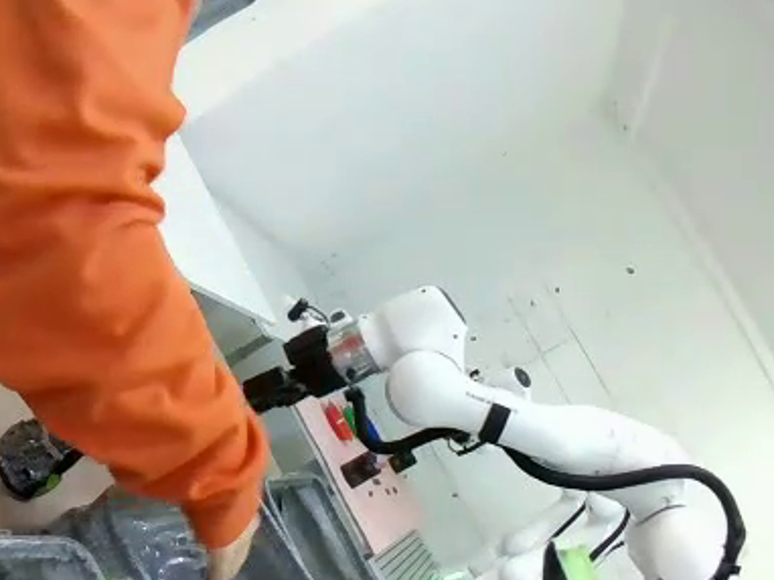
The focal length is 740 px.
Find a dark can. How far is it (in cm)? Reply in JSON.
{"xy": [31, 459], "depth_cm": 56.1}
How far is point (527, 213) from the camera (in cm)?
379.7
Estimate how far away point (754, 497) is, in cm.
340.2
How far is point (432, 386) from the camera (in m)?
0.891
